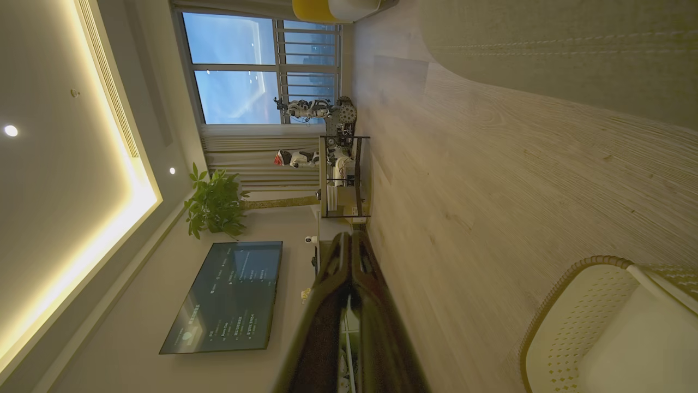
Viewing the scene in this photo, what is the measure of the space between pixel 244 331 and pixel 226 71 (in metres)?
3.321

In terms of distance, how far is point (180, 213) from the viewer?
379.8cm

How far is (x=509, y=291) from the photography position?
72.0 cm

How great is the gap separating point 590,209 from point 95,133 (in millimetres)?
3889

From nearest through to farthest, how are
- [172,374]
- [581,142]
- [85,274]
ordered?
[581,142] < [172,374] < [85,274]

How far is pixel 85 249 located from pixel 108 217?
41.1cm

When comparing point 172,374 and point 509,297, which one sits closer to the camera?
point 509,297

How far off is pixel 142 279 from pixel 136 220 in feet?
2.410

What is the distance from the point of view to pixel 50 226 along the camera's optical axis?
7.578ft

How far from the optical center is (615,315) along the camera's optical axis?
0.393 m

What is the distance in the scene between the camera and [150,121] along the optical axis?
11.198 feet

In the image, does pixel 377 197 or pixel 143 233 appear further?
pixel 143 233

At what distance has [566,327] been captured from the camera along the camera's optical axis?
42.3 centimetres

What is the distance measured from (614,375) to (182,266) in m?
3.398

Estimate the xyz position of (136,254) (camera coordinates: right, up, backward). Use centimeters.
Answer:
(-243.1, -65.3, -310.4)

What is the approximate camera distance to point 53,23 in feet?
7.366

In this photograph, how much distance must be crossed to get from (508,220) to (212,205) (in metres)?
3.508

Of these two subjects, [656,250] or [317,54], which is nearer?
[656,250]

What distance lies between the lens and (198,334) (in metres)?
2.206

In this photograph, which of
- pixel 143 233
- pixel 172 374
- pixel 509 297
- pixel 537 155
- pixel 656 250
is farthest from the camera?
pixel 143 233

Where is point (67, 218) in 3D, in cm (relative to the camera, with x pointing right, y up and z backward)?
(-261.8, -19.2, -247.5)

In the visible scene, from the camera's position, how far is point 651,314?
0.347 metres

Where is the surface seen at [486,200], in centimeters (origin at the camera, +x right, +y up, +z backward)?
(40.8, -0.9, -80.7)
